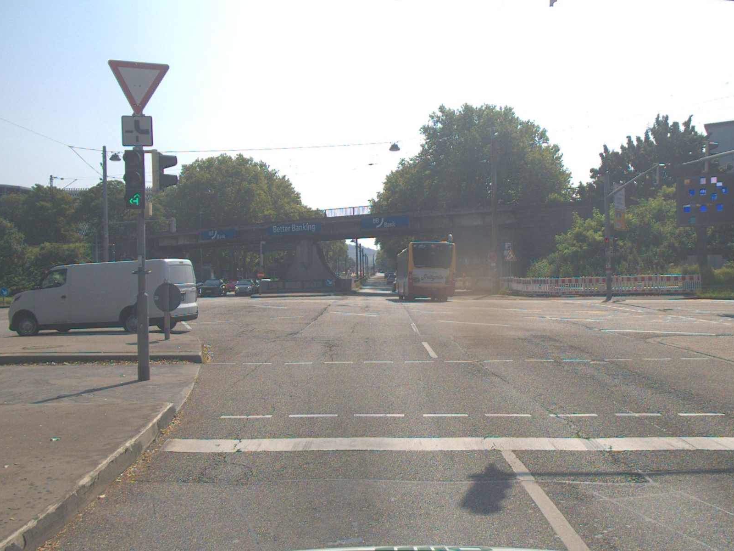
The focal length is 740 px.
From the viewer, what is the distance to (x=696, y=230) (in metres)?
45.5

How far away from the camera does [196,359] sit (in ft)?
43.0

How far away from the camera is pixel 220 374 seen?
37.9 ft

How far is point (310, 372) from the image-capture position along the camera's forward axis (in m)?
11.7

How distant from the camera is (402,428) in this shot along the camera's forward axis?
24.1 feet

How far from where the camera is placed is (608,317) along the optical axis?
2319 cm

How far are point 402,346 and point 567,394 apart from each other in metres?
6.73

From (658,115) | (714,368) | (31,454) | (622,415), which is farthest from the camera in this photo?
(658,115)

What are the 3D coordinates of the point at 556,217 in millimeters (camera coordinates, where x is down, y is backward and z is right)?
(-4133, -55535, 14352)

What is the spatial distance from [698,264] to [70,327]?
3403 cm

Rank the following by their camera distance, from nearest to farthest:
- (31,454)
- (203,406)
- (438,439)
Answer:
(31,454), (438,439), (203,406)

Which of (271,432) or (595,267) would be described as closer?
(271,432)

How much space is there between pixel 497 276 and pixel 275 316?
30.6 m

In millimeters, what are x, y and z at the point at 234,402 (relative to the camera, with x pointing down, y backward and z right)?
(1464, -9067, -1609)

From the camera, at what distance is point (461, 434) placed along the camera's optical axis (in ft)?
22.6

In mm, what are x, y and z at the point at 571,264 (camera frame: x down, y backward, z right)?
(-660, -46884, 13078)

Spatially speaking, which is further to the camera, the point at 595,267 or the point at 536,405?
the point at 595,267

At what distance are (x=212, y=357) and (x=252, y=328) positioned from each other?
720cm

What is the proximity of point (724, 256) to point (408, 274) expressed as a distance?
63.0 ft

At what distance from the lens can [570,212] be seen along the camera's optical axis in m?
54.9

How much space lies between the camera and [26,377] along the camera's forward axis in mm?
11550

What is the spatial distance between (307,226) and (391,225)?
9.62 metres

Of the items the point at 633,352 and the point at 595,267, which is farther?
the point at 595,267
